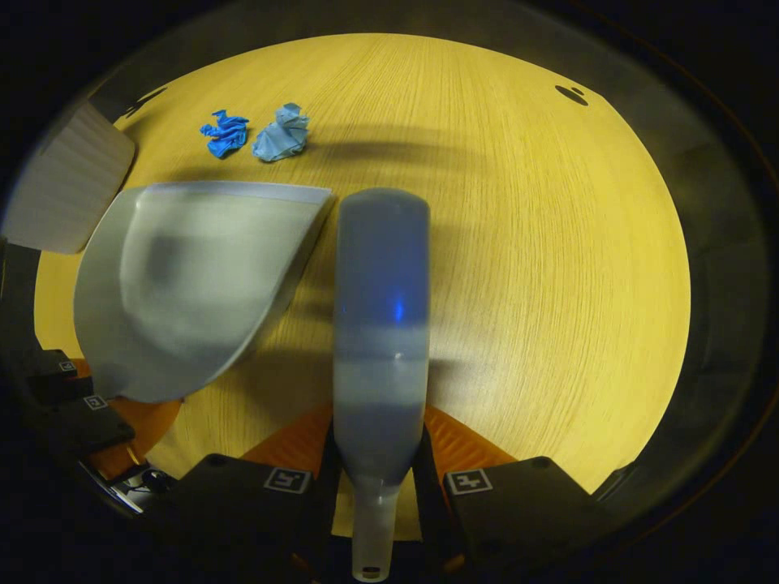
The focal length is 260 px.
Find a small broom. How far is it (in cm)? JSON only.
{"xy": [381, 324], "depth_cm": 8.9}
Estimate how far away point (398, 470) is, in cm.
9.1
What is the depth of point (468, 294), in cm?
14.5
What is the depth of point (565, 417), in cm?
13.1
